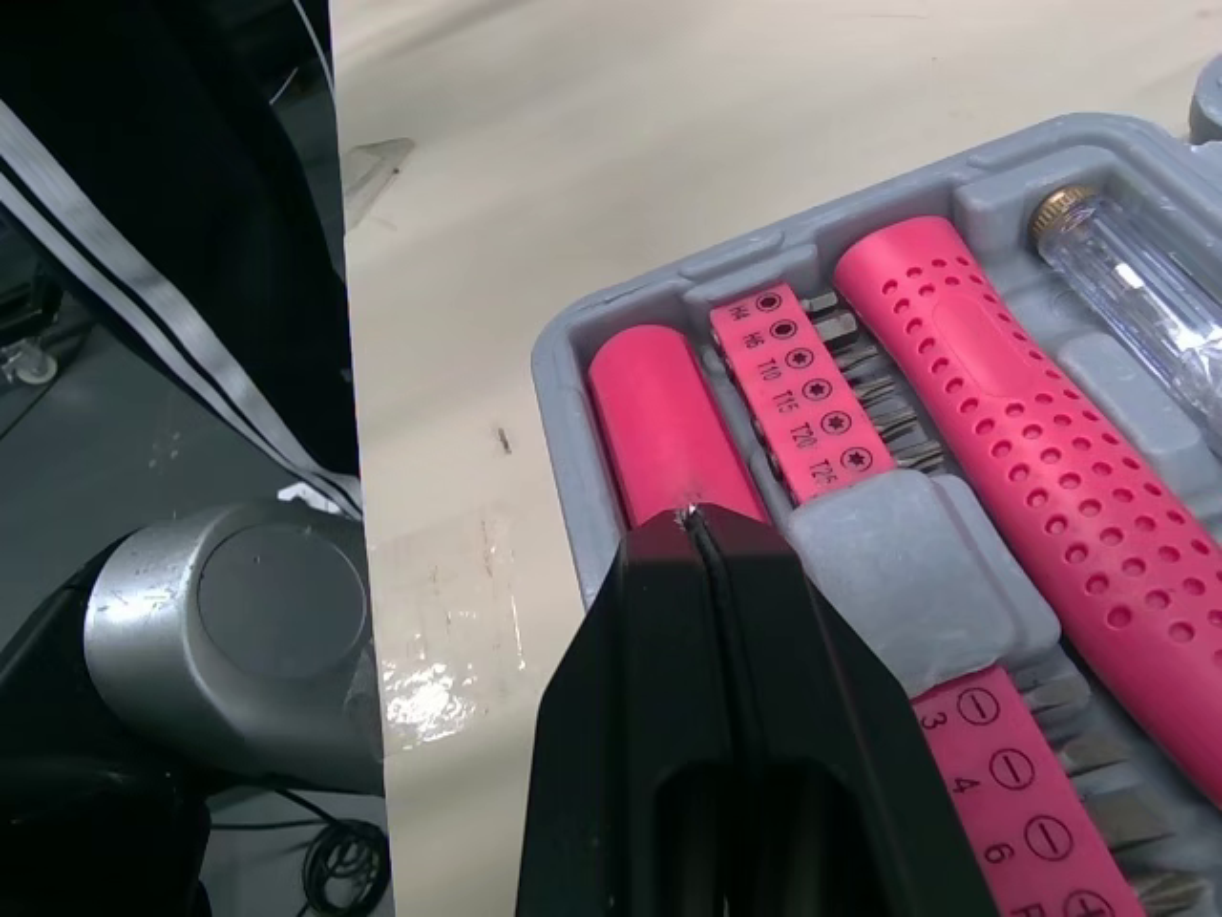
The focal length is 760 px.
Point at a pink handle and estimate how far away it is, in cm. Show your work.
Location: (1117, 554)
Edges: (1009, 542), (1138, 457)
Apparent size = sqrt((1138 - 1009)^2 + (542 - 457)^2) = 154 px
Real size: about 2.1 cm
Distance from the camera = focal length * real size / apparent size = 760 * 2.1 / 154 = 10.4 cm
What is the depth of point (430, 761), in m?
0.127
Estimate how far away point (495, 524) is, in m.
0.151
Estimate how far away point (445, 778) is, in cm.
12.5
